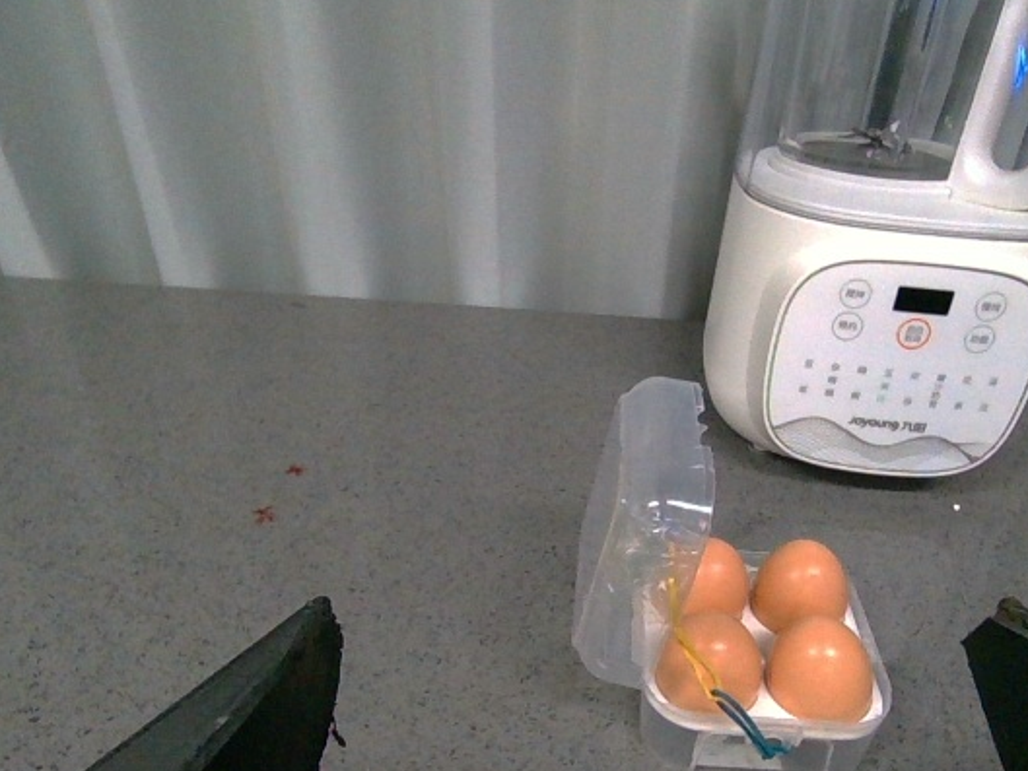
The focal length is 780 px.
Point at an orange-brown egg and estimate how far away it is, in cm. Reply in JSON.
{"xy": [817, 676], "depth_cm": 28.9}
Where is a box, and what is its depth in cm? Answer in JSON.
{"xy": [650, 509], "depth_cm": 23.5}
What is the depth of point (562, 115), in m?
0.641
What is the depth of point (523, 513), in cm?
45.3
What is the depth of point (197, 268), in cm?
72.3
